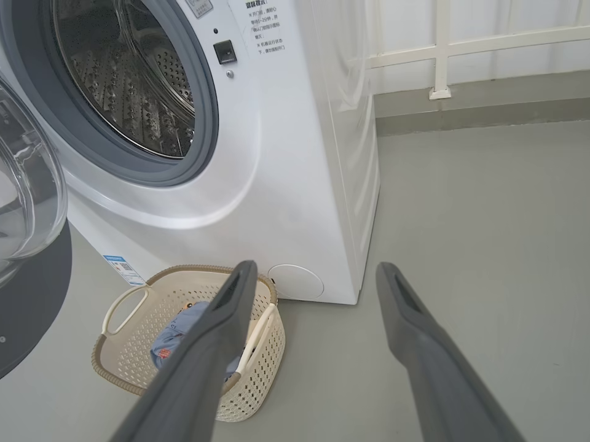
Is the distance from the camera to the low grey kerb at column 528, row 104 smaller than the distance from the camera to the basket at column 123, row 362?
No.

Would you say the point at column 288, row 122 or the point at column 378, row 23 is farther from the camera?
The point at column 378, row 23.

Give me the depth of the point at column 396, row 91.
Approximately 106.6 centimeters.

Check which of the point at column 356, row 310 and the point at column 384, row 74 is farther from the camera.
The point at column 384, row 74.

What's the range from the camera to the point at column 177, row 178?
Approximately 46.9 centimeters.

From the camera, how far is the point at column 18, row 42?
Approximately 39.1 centimeters.

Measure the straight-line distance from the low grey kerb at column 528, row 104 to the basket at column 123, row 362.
Approximately 115.9 centimeters.

